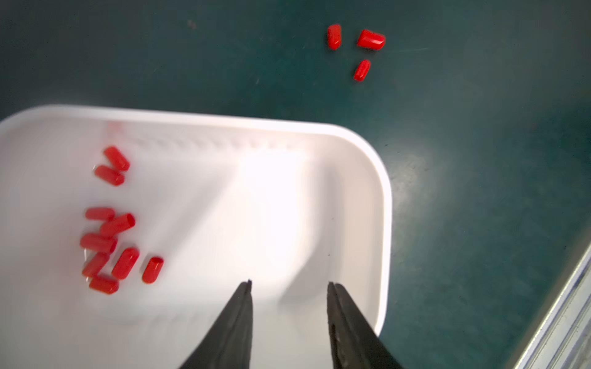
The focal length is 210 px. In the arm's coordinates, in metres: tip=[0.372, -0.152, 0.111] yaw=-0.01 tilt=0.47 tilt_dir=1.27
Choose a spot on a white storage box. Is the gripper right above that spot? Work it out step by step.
White storage box: pixel (261, 200)
Going straight down, the gripper lands at: (278, 235)
Offset right in the image ~ -0.014 m
Offset up in the image ~ 0.031 m
Image right, in the arm's axes = (cos(yaw), sin(yaw)) = (cos(-0.01), sin(-0.01)) = (1.000, -0.010)
Image up, in the arm's axes = (-sin(yaw), cos(yaw)) = (0.010, 1.000)
Move = offset right * image right + offset up * image up = -0.014 * (1.000, -0.010) + 0.031 * (0.010, 1.000) = (-0.014, 0.031) m
New position = tip + move = (0.372, -0.152) + (-0.014, 0.031) = (0.358, -0.121) m
Distance to move = sqrt((-0.014)**2 + 0.031**2) = 0.034 m
Lined up (within 0.02 m)? 0.034 >= 0.02, so no
